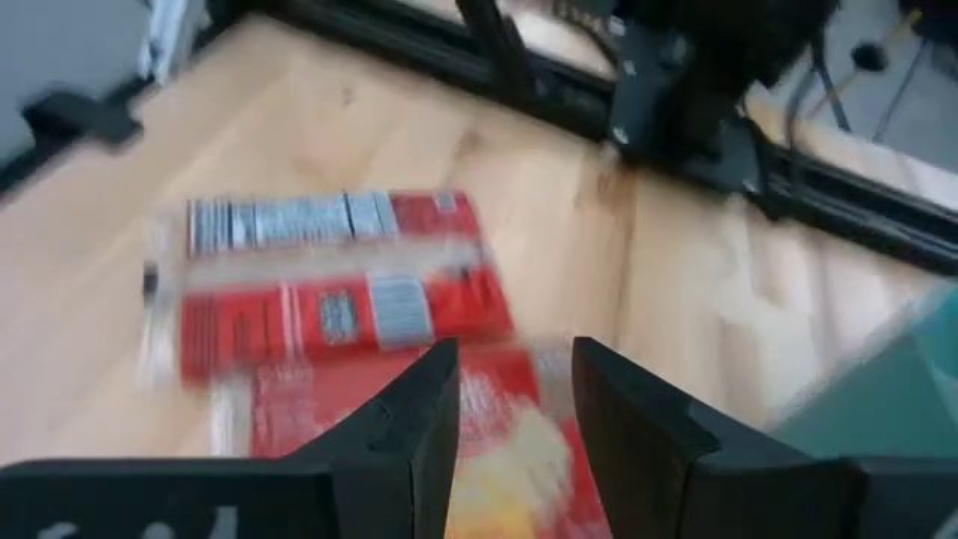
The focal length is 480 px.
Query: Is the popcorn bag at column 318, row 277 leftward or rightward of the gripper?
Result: Left.
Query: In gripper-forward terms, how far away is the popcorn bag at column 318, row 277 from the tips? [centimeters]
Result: 14.1 centimetres.
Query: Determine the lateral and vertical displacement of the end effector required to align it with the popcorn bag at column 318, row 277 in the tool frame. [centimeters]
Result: Left: 9.4 centimetres, down: 3.7 centimetres.
